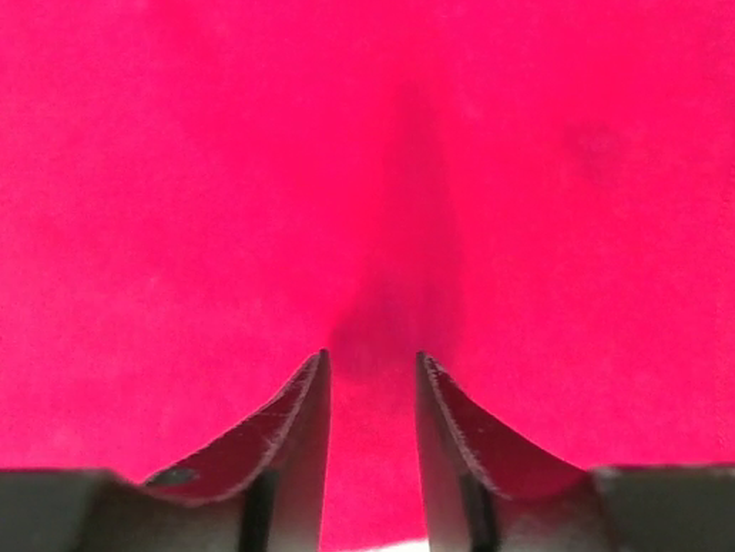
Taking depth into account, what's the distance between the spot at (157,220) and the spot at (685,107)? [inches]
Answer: 5.5
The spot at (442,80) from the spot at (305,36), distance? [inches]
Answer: 1.4
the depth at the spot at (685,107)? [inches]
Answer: 5.4
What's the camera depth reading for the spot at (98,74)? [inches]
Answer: 5.7
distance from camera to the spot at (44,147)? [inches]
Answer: 5.9
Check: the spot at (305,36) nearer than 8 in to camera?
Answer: Yes.
